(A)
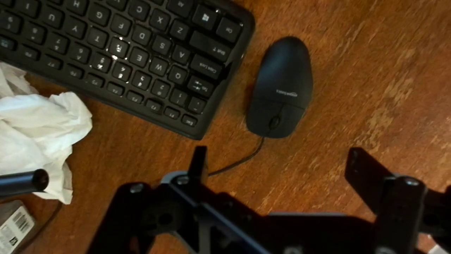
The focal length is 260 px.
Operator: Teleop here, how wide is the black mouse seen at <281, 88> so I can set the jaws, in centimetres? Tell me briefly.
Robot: Something like 6.0 cm.
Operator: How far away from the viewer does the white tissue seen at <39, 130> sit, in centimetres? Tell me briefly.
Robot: Around 26.0 cm.
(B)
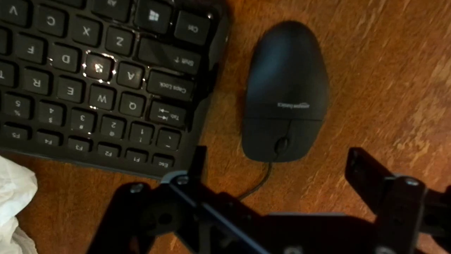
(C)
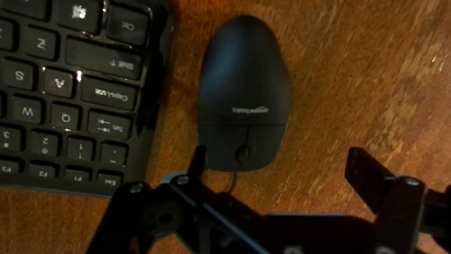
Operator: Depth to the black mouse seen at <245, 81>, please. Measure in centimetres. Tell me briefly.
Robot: About 14.9 cm from the camera.
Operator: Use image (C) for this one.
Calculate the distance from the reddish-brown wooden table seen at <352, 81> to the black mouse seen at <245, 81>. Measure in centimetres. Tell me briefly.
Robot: Straight line: 9.6 cm.
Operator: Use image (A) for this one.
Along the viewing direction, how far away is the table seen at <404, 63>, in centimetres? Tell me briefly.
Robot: Approximately 28.4 cm.
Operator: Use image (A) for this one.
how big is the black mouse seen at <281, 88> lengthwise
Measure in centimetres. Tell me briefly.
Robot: About 10.6 cm, I think.
